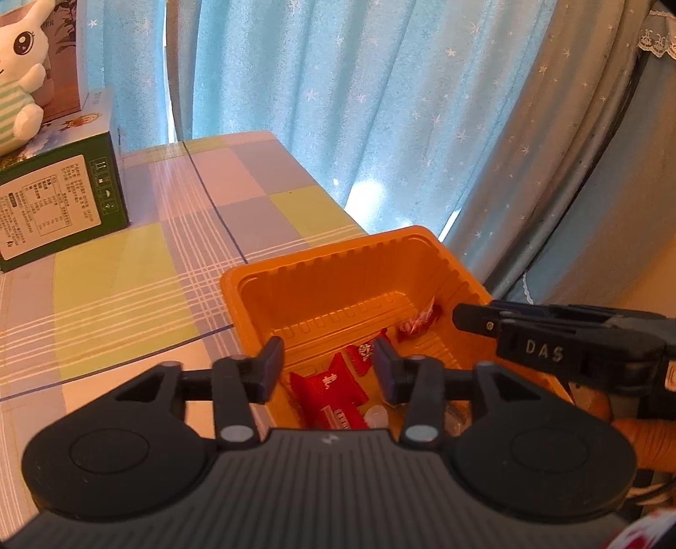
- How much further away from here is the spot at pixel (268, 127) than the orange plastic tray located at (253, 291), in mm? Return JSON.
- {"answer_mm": 368}
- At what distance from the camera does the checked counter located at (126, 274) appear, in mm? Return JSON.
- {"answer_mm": 283}
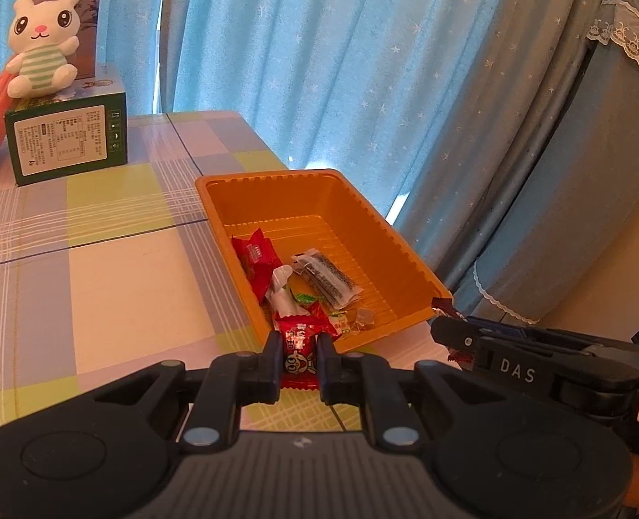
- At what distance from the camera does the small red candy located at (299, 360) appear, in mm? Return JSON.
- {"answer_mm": 142}
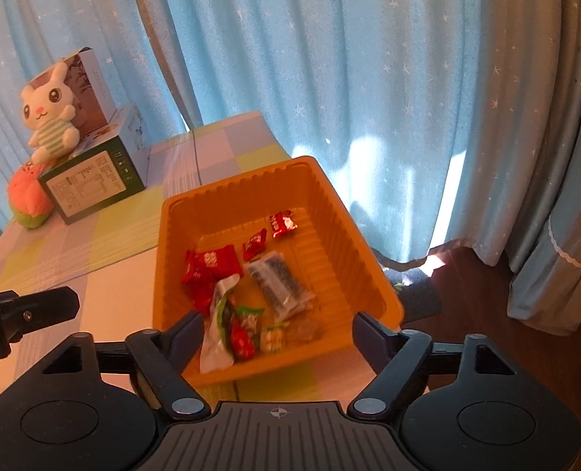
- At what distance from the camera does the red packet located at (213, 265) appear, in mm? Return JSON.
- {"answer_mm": 356}
